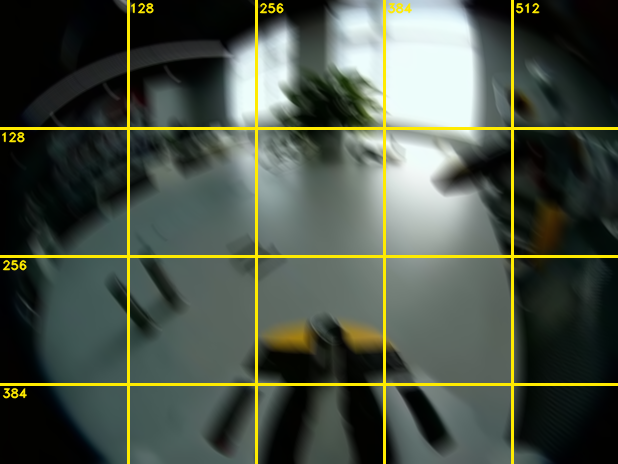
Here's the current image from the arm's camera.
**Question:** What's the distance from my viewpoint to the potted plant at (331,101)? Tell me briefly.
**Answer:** That's 630 mm.

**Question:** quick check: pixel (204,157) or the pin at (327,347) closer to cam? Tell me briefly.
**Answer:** The pin at (327,347) is closer.

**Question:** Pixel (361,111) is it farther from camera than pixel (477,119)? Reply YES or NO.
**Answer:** NO

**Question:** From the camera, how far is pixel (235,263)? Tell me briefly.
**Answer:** Looks like 251 mm.

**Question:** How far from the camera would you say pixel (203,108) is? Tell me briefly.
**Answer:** It's roughly 3636 mm from the lens.

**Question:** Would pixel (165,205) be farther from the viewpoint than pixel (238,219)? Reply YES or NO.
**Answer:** YES

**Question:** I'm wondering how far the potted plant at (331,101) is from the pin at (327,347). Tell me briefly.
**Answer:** They're about 762 mm apart.

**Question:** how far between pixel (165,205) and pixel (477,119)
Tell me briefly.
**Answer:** Roughly 2494 mm in a straight line.

